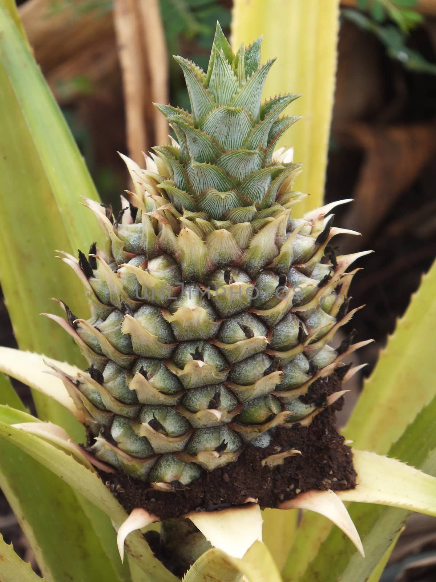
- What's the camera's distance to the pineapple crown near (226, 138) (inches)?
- about 13.3 in
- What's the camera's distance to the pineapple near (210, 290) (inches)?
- about 13.3 in
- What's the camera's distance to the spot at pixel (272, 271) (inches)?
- about 13.6 in
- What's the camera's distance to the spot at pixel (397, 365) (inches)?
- about 17.2 in
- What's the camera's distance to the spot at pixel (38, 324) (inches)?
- about 17.3 in
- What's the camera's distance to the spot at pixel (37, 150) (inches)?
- about 16.7 in
